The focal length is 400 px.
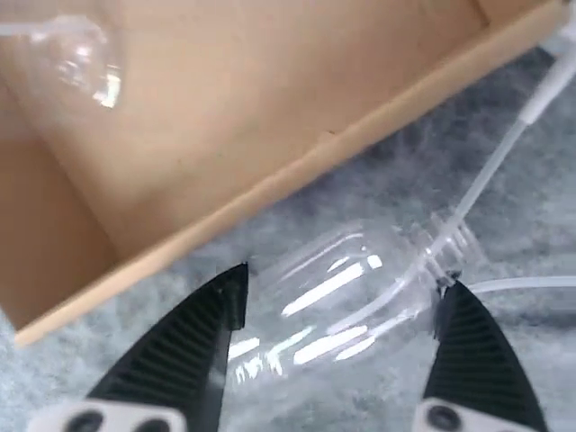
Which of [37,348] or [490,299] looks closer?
[490,299]

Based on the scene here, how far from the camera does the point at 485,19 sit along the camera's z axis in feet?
0.399

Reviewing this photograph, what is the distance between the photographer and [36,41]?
0.537 ft

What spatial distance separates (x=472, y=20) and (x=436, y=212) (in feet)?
0.195

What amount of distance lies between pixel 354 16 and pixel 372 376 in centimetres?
12.7

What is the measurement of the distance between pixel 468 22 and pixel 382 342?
10.8 centimetres

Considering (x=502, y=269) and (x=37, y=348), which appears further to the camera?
(x=37, y=348)

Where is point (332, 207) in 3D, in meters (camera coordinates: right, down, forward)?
(0.013, -0.003, 0.145)

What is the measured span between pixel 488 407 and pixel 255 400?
0.113 meters

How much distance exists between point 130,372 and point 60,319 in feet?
0.161

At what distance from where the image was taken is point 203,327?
4.13 inches

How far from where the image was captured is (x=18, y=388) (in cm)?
20.8

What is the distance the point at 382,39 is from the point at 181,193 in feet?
0.313

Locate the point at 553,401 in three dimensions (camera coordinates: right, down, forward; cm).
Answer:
(8.7, 6.3, 13.7)

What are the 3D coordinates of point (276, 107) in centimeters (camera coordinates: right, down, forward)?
(-0.7, -3.9, 14.6)

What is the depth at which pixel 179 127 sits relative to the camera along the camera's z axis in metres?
0.158

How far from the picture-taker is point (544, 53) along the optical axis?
0.115 m

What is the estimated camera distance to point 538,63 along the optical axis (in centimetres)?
11.7

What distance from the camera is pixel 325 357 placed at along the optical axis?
15.4cm

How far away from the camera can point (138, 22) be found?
0.149m
